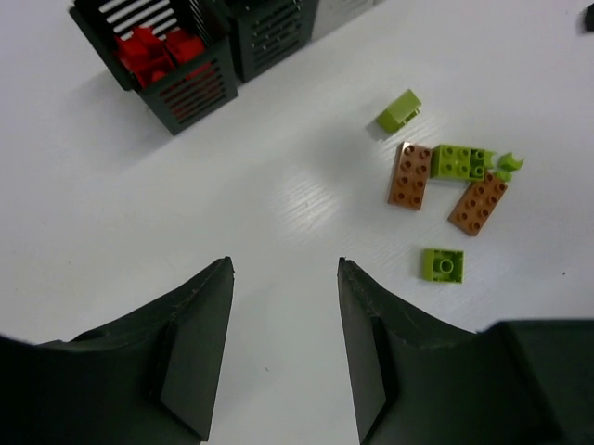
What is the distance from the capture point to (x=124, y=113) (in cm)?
34.4

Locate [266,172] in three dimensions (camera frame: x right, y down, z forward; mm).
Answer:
(-33, -49, 354)

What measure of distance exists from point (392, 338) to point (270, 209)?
0.288 m

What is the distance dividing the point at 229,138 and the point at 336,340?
0.727 feet

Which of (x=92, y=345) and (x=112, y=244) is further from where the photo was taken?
(x=112, y=244)

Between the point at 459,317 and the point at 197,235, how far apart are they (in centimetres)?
27.2

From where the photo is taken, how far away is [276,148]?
1.169 feet

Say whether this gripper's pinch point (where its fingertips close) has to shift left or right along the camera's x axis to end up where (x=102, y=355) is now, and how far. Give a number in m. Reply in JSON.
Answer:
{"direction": "left", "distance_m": 0.023}

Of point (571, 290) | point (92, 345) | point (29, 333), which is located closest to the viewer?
point (92, 345)

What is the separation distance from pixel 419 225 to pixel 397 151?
0.078 m

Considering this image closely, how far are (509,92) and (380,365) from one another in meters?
0.406

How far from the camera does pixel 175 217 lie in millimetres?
343

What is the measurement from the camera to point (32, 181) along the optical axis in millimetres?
333

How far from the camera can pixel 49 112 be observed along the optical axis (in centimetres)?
33.8

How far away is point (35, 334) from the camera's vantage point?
1.069 ft

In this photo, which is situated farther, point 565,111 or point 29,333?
point 565,111

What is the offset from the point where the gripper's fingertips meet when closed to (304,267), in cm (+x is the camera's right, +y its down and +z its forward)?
(1.1, 2.4, 20.3)

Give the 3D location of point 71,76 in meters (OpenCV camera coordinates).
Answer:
(-0.217, -0.139, 0.342)

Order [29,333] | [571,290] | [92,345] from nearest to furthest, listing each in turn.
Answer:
[92,345] < [29,333] < [571,290]

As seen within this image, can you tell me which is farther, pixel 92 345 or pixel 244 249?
pixel 244 249

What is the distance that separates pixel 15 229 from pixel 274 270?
0.240 m

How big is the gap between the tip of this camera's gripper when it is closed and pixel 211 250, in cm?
21.1

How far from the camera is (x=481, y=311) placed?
36.7 cm

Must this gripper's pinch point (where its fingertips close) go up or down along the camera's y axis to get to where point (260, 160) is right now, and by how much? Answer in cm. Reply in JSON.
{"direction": "up", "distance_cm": 7.9}

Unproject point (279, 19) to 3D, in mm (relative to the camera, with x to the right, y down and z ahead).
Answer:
(-16, -161, 285)

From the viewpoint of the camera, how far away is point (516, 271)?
0.373 metres

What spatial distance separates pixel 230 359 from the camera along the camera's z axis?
341 mm
